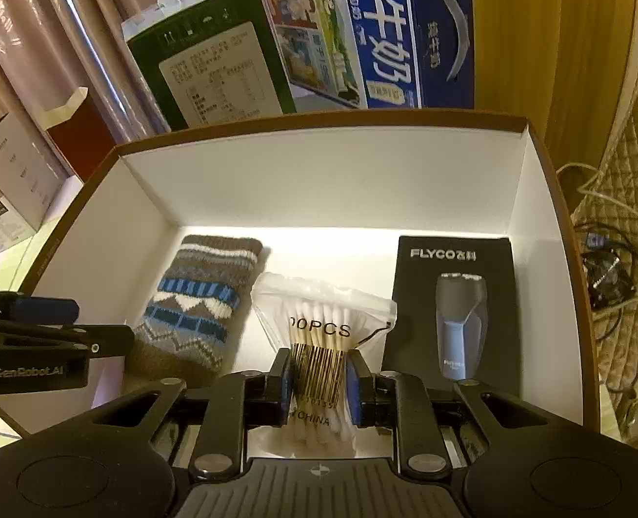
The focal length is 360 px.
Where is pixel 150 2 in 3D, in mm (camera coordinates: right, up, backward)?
(-568, 877, -911)

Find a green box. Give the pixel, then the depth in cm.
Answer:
(213,64), 28.7 cm

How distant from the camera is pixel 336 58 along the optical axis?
1.281 ft

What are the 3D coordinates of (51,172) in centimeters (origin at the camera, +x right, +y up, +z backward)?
(-48.1, 16.0, -51.6)

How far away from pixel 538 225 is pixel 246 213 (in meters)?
0.24

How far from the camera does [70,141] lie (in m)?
0.37

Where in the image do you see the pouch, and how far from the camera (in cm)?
(198,303), 27.1 cm

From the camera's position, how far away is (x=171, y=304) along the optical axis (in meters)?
0.28

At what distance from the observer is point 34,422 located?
0.591ft

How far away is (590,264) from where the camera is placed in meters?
0.55

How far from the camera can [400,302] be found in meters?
0.21

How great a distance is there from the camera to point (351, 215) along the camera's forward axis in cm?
29.9

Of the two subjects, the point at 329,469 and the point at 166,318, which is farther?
the point at 166,318

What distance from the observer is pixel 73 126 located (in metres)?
0.36

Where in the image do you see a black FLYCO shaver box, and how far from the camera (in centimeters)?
[455,303], 20.4 centimeters

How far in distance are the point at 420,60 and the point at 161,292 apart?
31.1cm

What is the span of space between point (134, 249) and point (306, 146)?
0.20 metres

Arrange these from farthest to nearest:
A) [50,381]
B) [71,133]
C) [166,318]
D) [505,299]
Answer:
[71,133] → [166,318] → [505,299] → [50,381]

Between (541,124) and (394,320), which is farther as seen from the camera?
(541,124)

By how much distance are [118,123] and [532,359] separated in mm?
1492
